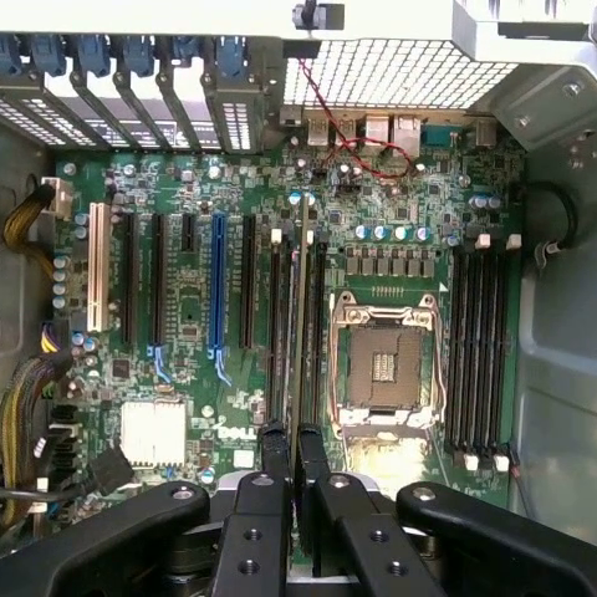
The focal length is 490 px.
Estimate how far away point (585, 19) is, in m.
0.196
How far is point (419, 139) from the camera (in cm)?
32.6
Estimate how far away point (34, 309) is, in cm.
32.6
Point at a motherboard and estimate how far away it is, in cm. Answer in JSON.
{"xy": [239, 292], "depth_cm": 33.7}
